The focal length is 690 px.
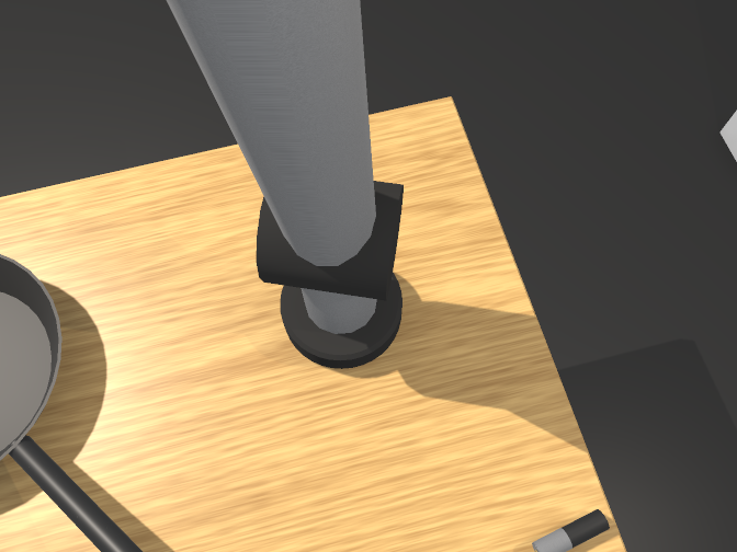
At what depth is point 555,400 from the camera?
0.656m

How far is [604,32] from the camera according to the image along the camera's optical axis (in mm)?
1710

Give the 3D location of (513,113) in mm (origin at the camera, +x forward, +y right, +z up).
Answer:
(1615, 337, 377)

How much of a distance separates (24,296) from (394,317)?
0.371 meters

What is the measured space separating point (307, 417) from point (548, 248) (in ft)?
3.122

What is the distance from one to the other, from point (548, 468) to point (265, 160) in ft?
1.423

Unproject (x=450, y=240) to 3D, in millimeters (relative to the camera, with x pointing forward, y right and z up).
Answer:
(725, 85, 37)

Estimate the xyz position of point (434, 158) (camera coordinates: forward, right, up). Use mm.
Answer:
(766, 73, 130)

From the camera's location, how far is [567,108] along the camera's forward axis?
1.619 meters

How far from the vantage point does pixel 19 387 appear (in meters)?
0.661

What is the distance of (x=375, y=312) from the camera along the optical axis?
0.656 meters

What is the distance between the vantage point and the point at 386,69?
1.672 metres

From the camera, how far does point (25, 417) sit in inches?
25.54

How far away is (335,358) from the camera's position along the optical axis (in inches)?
25.22

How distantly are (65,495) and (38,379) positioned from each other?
5.63 inches

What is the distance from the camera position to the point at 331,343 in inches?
25.34
